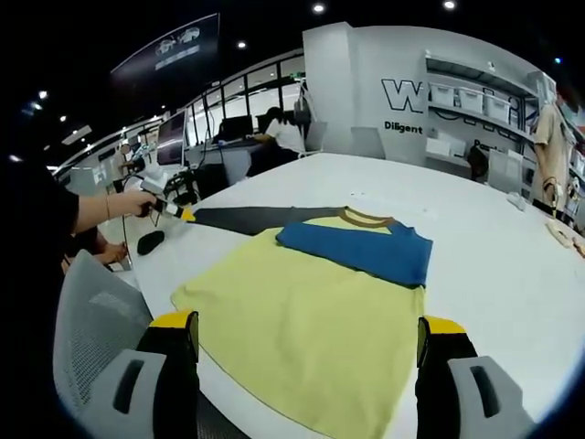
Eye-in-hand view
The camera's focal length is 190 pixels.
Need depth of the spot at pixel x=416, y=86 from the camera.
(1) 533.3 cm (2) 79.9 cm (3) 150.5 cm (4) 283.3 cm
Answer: 3
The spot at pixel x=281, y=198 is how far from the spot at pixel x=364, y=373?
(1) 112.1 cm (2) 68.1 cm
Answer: 2
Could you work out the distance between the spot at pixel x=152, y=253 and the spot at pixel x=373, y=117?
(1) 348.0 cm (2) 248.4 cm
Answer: 2
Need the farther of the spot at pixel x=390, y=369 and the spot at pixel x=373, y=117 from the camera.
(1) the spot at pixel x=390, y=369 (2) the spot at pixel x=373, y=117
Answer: 2
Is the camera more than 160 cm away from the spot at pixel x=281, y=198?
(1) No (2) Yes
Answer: 1
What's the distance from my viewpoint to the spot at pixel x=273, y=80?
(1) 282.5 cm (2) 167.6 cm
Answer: 1
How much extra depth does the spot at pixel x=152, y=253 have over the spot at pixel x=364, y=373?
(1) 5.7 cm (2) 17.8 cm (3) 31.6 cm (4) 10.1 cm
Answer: 3
